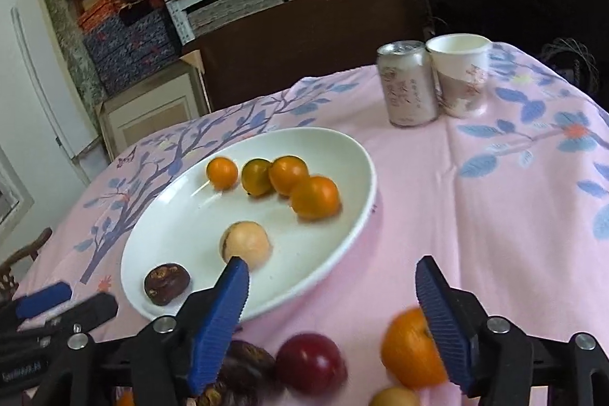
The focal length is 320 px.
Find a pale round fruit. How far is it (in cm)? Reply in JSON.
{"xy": [247, 243], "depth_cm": 23.7}
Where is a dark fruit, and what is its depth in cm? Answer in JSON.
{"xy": [167, 283], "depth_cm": 22.1}
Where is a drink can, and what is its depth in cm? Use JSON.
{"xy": [407, 84], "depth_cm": 33.3}
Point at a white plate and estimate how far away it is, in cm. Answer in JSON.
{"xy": [165, 237], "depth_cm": 31.0}
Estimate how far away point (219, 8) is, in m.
1.056
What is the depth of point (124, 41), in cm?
116.1
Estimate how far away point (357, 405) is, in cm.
14.7
